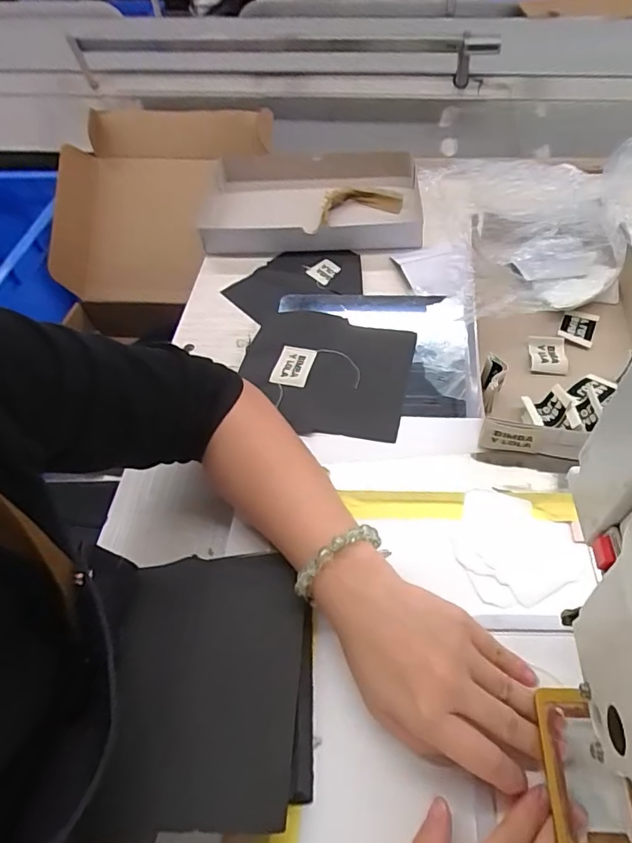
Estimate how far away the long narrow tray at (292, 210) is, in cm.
67.6
